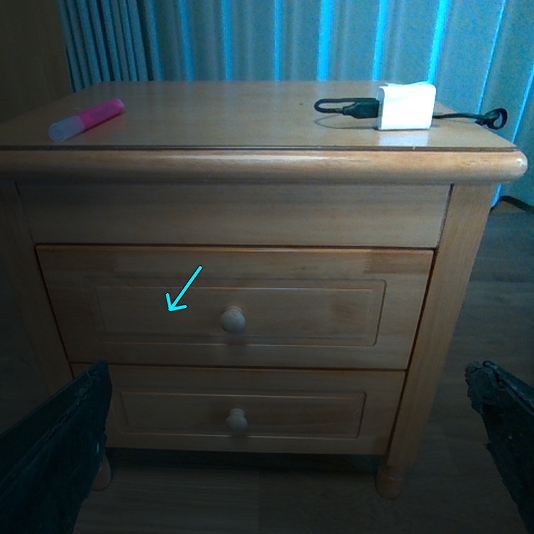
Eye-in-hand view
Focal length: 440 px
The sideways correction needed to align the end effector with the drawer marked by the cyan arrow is 9 centimetres left.
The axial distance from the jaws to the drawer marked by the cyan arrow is 29 centimetres.
